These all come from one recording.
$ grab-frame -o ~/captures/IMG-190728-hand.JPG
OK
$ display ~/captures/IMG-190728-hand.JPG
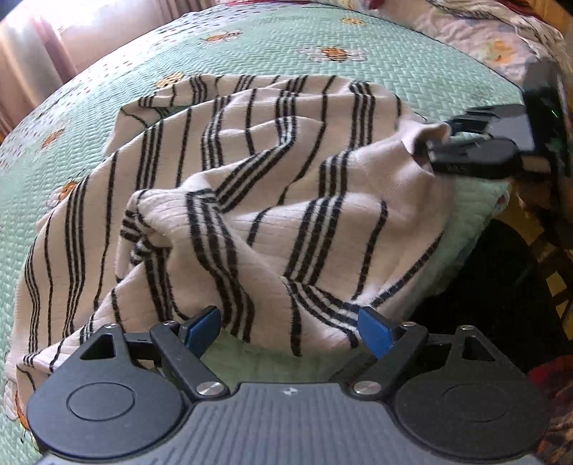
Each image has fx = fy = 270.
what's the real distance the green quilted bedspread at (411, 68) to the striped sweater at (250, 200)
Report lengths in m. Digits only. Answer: 0.409
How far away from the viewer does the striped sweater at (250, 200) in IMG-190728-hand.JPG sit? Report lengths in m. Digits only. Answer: 0.238
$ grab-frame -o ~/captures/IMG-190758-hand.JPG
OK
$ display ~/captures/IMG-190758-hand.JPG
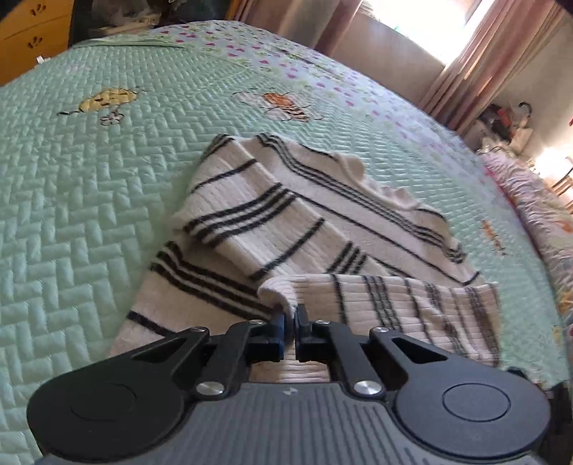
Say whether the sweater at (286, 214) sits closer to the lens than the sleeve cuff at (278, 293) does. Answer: No.
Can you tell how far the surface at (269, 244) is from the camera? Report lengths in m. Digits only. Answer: 0.213
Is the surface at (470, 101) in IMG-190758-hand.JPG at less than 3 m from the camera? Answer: Yes.
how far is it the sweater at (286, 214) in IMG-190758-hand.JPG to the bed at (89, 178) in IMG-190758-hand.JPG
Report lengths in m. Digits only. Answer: 0.202
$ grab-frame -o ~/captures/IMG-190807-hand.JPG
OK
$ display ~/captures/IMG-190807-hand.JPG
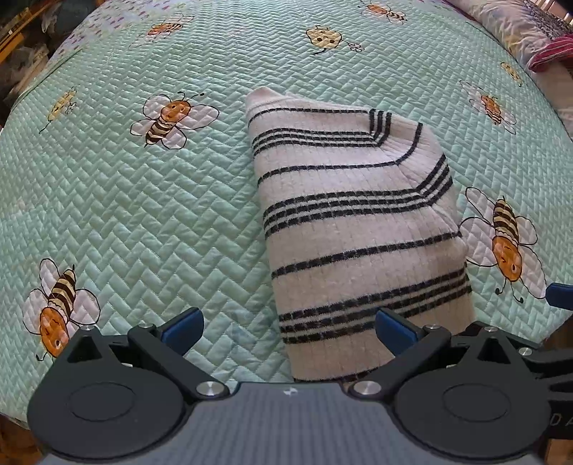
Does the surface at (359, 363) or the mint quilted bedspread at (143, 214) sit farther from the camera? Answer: mint quilted bedspread at (143, 214)
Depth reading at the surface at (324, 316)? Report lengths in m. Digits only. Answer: 0.183
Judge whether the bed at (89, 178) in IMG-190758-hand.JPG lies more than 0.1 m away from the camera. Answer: Yes.
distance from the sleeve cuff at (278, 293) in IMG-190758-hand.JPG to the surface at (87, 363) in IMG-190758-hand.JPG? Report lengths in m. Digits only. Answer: 0.141
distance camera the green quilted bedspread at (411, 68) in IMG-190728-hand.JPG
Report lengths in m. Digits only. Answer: 0.375
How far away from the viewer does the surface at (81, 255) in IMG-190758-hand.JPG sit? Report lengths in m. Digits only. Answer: 0.164
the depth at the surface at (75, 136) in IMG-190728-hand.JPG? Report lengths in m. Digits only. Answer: 0.404
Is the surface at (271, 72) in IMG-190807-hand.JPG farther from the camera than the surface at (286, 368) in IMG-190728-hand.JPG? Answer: Yes.
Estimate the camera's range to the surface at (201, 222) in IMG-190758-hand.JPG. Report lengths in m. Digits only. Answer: 0.187
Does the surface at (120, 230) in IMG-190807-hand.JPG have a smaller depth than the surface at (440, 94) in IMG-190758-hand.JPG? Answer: Yes.
